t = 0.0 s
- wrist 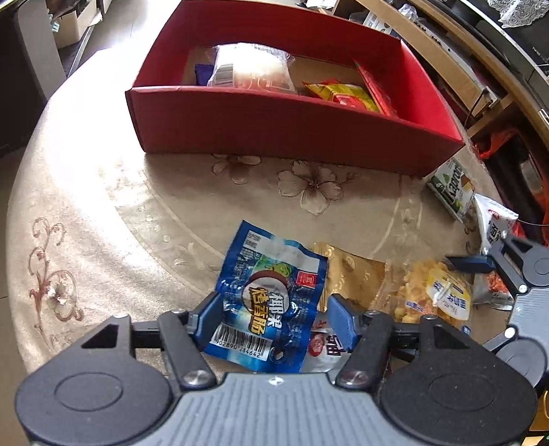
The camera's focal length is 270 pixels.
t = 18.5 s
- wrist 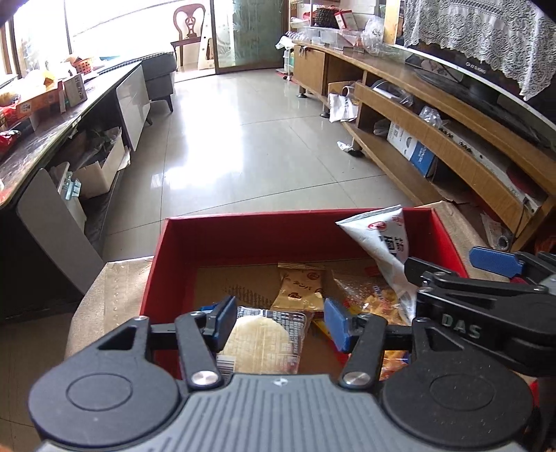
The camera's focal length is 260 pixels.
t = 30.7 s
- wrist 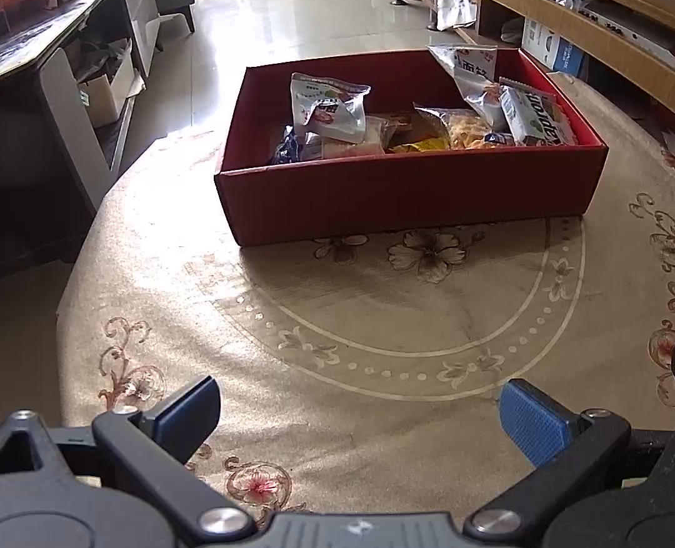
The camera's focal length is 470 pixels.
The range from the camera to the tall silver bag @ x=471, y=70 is thirty-nine centimetres.
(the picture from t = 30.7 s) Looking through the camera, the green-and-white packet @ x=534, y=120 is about thirty-one centimetres away.
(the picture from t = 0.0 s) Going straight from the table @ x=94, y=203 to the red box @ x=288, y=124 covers sixteen centimetres.
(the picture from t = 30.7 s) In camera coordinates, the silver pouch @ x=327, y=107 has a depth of thirty-three centimetres.
